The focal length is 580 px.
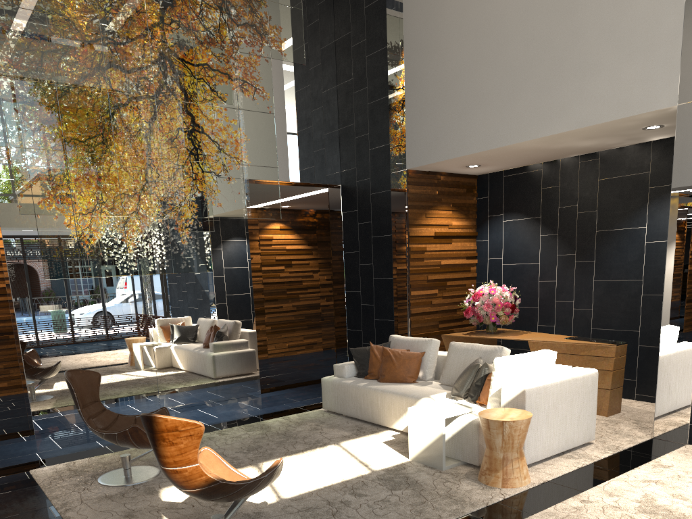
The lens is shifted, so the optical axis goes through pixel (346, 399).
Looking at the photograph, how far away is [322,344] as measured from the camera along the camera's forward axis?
39.6ft

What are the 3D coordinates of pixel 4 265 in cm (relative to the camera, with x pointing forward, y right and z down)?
(613, -359, -141)

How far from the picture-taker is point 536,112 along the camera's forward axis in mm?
5707

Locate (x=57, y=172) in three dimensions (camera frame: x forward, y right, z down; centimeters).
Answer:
(534, -264, -208)

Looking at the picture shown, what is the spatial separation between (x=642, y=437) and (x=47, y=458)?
5530 mm

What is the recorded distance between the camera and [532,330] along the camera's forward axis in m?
7.66

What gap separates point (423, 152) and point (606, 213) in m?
2.23

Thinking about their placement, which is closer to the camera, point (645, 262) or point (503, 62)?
point (503, 62)

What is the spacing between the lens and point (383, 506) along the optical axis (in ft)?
13.2

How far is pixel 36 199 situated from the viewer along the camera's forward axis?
5.26 m

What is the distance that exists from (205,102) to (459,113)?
274 centimetres

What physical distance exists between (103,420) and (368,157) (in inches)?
198

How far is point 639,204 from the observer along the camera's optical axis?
6317mm

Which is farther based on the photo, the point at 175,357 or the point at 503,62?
the point at 175,357

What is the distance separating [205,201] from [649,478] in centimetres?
499

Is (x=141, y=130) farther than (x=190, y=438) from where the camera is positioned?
Yes

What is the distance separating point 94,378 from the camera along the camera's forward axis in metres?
4.87

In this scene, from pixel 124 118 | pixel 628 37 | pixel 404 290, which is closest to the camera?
pixel 628 37

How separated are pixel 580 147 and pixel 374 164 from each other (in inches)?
102

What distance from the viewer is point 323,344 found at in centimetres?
1208

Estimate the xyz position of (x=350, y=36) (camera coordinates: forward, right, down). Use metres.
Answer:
(7.64, 0.06, -4.76)

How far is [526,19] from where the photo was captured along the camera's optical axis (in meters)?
5.63

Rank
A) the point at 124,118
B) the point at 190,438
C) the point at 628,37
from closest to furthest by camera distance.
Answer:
the point at 190,438, the point at 628,37, the point at 124,118
